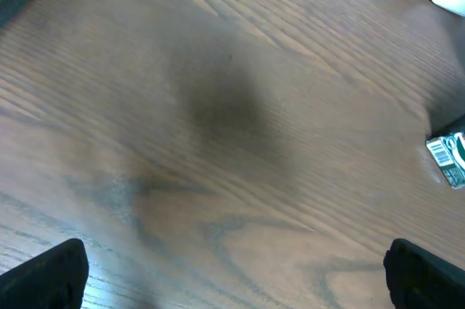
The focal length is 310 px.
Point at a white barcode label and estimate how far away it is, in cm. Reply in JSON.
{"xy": [439, 153], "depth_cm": 36.1}
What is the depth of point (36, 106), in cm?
25.9
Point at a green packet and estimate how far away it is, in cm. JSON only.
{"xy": [461, 152], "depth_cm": 34.0}
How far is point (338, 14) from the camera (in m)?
0.38
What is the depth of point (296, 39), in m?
0.35
